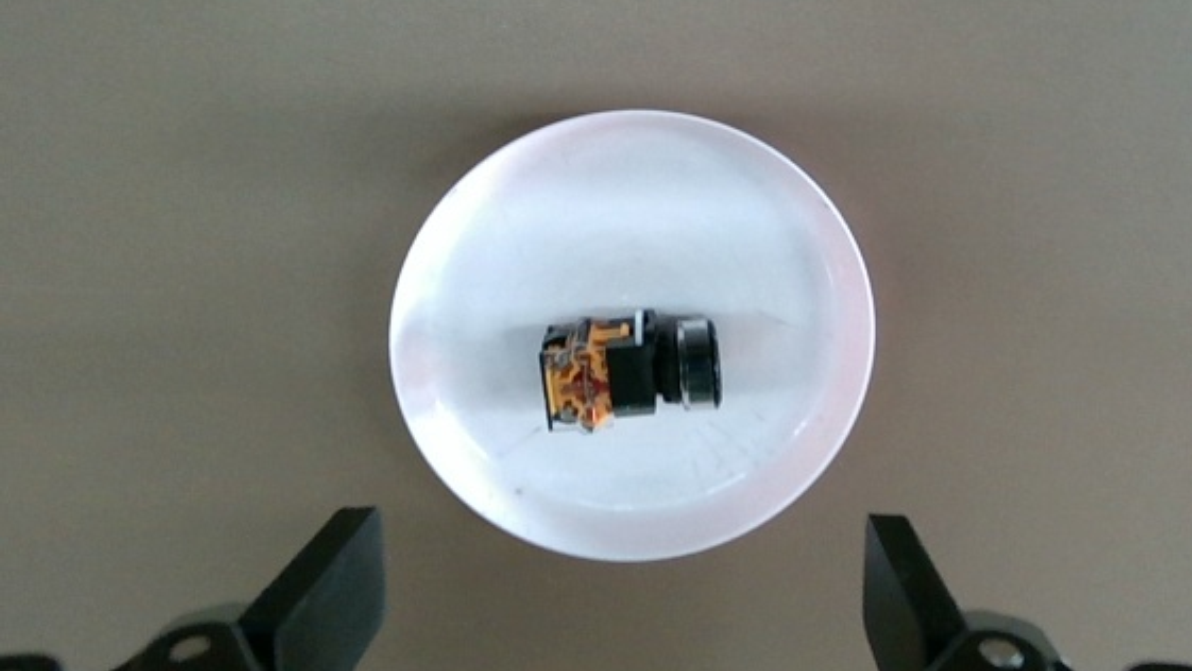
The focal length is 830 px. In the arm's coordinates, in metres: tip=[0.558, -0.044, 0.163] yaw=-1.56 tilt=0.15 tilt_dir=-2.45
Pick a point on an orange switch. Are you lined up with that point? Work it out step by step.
Orange switch: at (627, 370)
Going straight down, the gripper lands at: (612, 290)
Offset right in the picture ≈ 0.005 m
Offset up in the picture ≈ -0.022 m
Picture right, in the arm's axes = (cos(yaw), sin(yaw)) = (cos(-1.56), sin(-1.56)) = (0.011, -1.000)
Picture up, in the arm's axes = (-sin(yaw), cos(yaw)) = (1.000, 0.011)
Move = offset right * picture right + offset up * picture up = 0.005 * (0.011, -1.000) + (-0.022) * (1.000, 0.011) = (-0.022, -0.005) m
Goal = tip + move = (0.558, -0.044) + (-0.022, -0.005) = (0.536, -0.049) m
Length of the move = sqrt((-0.022)^2 + (-0.005)^2) = 0.023 m
Lined up (within 0.02 m)? 0.023 >= 0.02, so no
